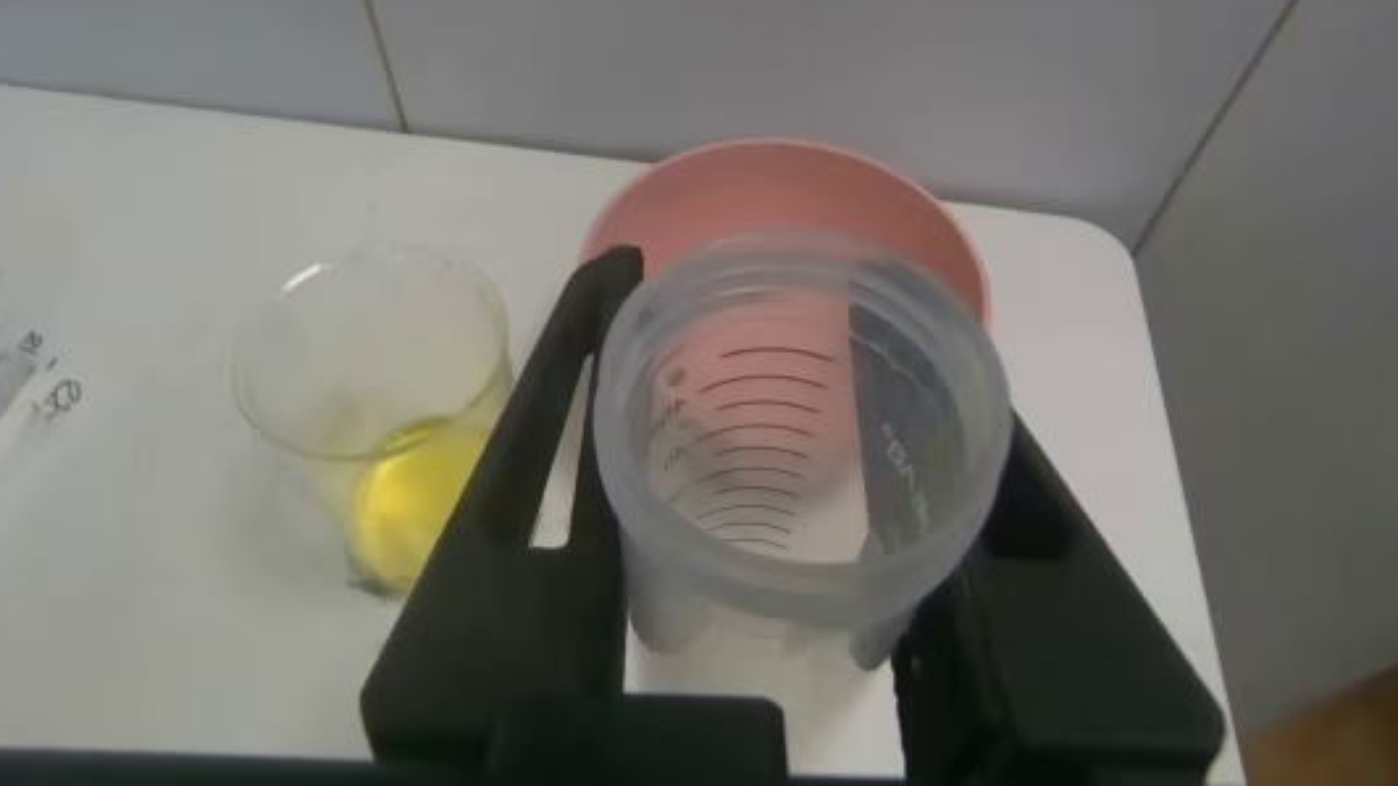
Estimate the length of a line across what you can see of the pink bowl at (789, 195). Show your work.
Real size ≈ 13.7 cm
Edge pixels: (621, 192), (970, 244)
Size in pixels = √((970 − 621)² + (244 − 192)²) = 353 px
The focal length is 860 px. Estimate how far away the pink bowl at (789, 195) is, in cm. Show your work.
Depth = focal length × real size / size in pixels = 860 × 13.7 / 353 = 33.4 cm
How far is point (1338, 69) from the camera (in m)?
0.35
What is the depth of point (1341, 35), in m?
0.34
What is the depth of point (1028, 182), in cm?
43.2
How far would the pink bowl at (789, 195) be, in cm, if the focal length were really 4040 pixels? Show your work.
Depth = focal length × real size / size in pixels = 4040 × 13.7 / 353 = 156.8 cm
